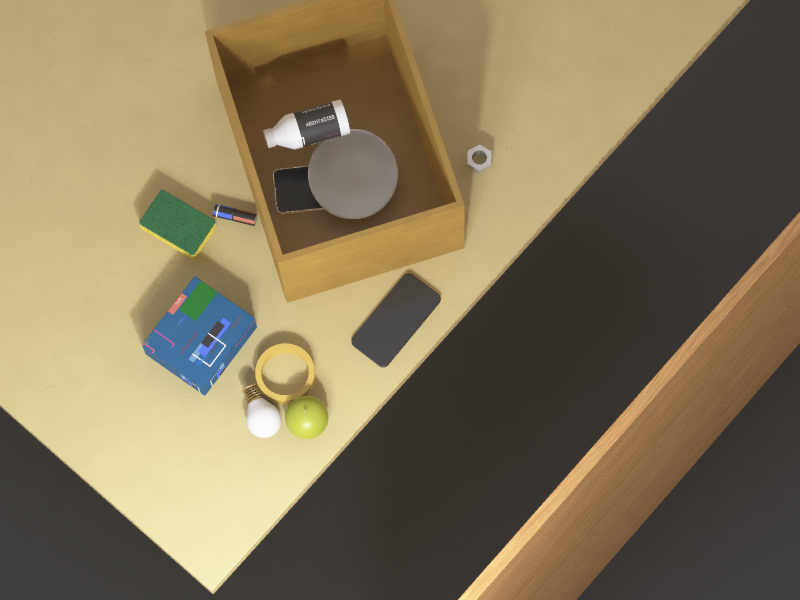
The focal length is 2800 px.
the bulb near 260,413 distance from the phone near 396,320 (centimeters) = 27
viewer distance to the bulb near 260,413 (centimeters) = 439
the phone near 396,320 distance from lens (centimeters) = 447
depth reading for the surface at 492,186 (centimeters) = 454
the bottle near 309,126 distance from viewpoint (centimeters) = 444
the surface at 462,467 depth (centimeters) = 537
